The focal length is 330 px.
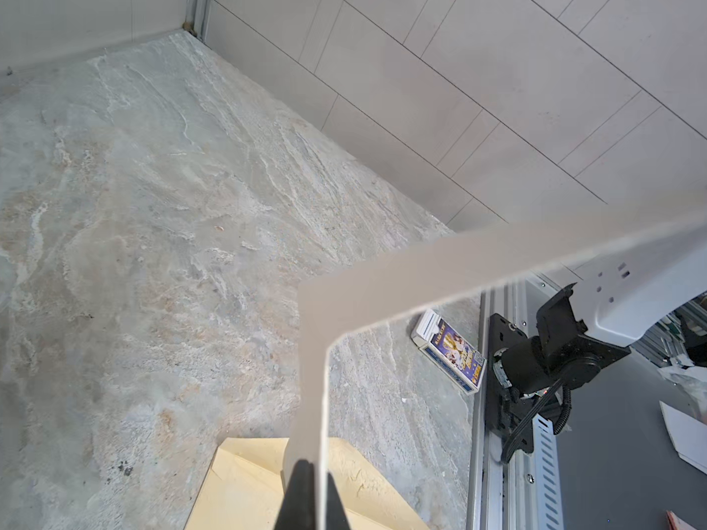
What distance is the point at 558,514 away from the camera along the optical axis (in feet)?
1.446

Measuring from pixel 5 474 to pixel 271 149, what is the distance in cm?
49.0

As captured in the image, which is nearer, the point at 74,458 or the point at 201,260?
the point at 74,458

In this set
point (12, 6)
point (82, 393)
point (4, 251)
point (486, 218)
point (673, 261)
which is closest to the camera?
point (82, 393)

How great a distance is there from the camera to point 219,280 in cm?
36.9

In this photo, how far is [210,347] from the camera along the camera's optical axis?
1.054 feet

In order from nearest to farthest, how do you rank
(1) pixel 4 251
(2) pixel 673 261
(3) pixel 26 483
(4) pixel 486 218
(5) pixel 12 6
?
1. (3) pixel 26 483
2. (1) pixel 4 251
3. (2) pixel 673 261
4. (5) pixel 12 6
5. (4) pixel 486 218

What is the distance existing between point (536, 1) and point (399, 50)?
0.198 meters

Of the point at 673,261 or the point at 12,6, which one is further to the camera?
the point at 12,6

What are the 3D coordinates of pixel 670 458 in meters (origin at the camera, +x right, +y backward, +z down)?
(0.529, -0.636, 0.307)

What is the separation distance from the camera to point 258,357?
1.129ft

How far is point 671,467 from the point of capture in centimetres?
62.3

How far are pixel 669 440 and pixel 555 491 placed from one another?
359 mm

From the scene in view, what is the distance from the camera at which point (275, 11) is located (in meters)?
0.634

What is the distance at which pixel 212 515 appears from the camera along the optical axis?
0.811 feet

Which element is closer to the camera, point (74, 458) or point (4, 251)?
point (74, 458)

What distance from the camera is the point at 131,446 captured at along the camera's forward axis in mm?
243

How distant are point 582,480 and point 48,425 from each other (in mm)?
632

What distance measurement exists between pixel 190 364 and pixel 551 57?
0.662 m

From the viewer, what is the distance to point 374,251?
54.6 centimetres

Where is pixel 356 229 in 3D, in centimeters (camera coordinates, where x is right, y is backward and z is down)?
(-0.1, -55.2, -5.1)

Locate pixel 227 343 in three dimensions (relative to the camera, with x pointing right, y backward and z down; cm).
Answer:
(-13.5, -33.4, 7.8)

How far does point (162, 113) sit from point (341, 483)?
1.686 feet
